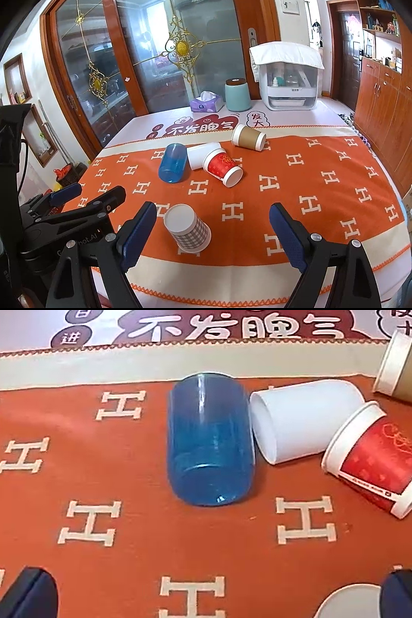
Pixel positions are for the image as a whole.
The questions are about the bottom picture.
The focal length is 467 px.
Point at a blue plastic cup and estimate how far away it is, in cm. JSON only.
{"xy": [208, 440], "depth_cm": 36.4}
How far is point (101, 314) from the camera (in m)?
0.636
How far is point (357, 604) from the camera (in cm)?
22.9
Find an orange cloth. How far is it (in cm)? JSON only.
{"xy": [120, 572], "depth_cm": 34.3}
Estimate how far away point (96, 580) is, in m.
0.338
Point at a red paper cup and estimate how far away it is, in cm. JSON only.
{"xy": [379, 459], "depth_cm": 34.5}
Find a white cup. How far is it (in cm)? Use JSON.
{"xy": [306, 419], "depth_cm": 38.7}
